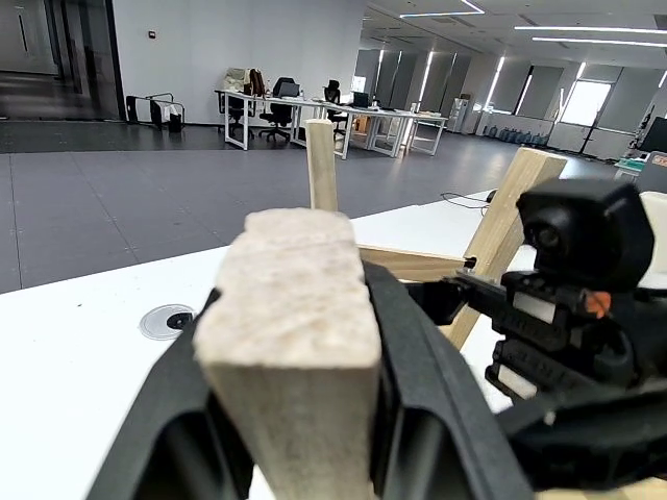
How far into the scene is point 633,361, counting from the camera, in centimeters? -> 13.5 cm
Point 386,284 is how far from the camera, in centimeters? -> 7.6 cm
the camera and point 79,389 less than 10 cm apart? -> no
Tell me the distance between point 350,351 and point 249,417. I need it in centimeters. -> 2.4 cm
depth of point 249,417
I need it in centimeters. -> 5.9 cm
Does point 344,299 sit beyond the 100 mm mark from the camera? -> no
